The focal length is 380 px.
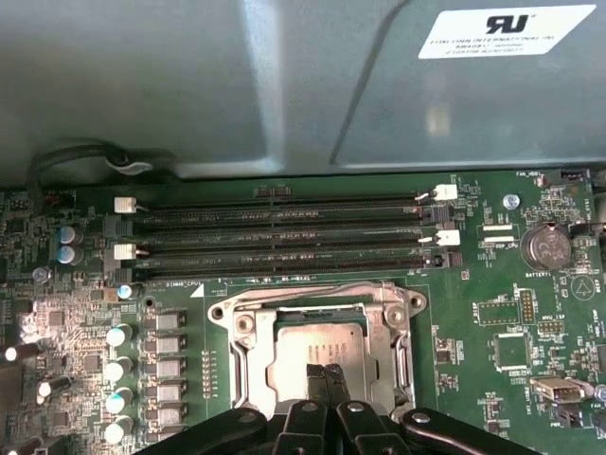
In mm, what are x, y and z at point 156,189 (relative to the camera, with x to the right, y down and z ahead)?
(-71, -21, 181)

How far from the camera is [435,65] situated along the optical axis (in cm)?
9.0

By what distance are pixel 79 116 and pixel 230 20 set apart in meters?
0.070

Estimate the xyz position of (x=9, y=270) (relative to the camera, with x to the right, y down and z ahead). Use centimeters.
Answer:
(-13.8, 1.8, 17.4)

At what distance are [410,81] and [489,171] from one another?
113 mm

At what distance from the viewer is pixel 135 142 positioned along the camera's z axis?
144mm

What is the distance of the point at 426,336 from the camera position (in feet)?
0.584

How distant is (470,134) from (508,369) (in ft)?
0.377

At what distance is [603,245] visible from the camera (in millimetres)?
186

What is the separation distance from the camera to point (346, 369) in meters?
0.168

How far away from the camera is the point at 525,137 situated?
14.8 cm

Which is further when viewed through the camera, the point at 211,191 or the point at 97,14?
the point at 211,191

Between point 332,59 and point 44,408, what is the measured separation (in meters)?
0.192

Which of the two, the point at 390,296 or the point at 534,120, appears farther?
the point at 390,296

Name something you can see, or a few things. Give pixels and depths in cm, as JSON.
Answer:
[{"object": "closed cover", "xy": [394, 327], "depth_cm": 17.2}, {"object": "cpu", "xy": [312, 361], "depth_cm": 16.7}]

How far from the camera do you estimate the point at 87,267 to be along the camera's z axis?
0.176 m

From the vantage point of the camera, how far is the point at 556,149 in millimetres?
165

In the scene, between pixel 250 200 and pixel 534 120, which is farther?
pixel 250 200
